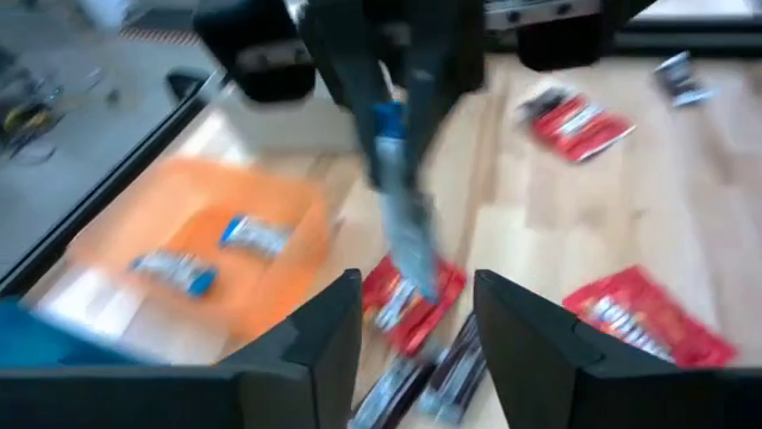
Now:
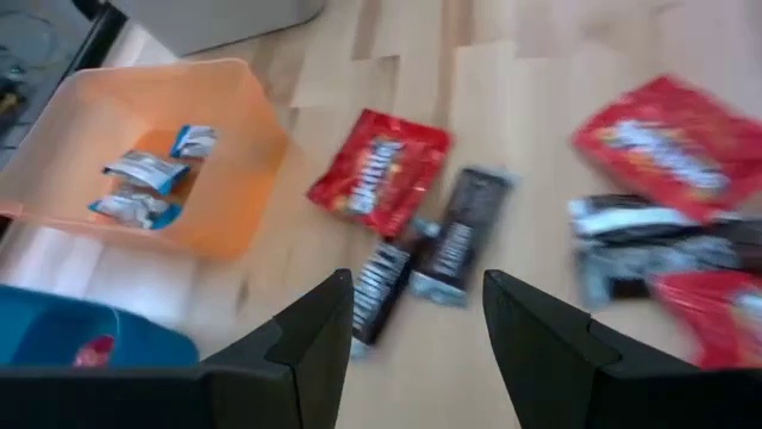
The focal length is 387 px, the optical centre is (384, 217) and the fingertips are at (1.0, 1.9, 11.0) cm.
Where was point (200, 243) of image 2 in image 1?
[245, 325]
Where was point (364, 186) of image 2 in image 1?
[390, 307]
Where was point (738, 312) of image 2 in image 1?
out of view
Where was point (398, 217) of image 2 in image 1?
[415, 339]
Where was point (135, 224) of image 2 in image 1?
[172, 284]
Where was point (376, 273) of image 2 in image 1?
[390, 385]
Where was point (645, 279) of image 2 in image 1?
out of view
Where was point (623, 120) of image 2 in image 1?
[601, 297]
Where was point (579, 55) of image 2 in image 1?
[573, 236]
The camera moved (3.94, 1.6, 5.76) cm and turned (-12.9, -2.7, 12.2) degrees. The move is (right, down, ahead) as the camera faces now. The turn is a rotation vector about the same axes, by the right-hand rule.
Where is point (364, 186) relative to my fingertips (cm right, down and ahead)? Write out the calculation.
In image 1: (390, 307)
Lens distortion: small
Corrected for the turn = (390, 307) rotated by (12.9, 2.7, -12.2) degrees = (417, 214)
Disparity in x = 417 - 364 = 53 px
Pixels from centre = 417 - 384 = 33 px
Depth = (focal length × move right - pixels from centre × move ahead) / disparity = (387 × 3.94 - 33 × 5.76) / 53 = (1524.78 - 190.08) / 53 = 1334.7 / 53 = 25.2 cm
Right of the camera = (x - centre x) × depth / focal length = (364 - 384) × 25.2 / 387 = -1.3 cm
Down from the camera = (y - centre y) × depth / focal length = (186 - 217) × 25.2 / 387 = -2.0 cm
Offset = (right, down, depth) - fingertips = (-1.3, -2.0, 25.2) - (1.0, 1.9, 11.0) = (-2.3, -3.9, 14.2) cm
Would the fingertips close on that exact spot? no
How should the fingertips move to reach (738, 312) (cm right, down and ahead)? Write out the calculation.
In image 1: out of view, so can't triangulate
Depth by eye ≈ 16.0 cm
Right of the camera ≈ 14.9 cm
Down from the camera ≈ 4.0 cm
Offset = (right, down, depth) - fingertips = (14.9, 4.0, 16.0) - (1.0, 1.9, 11.0) = (13.9, 2.1, 5.0) cm
Would the fingertips close on that exact spot? no
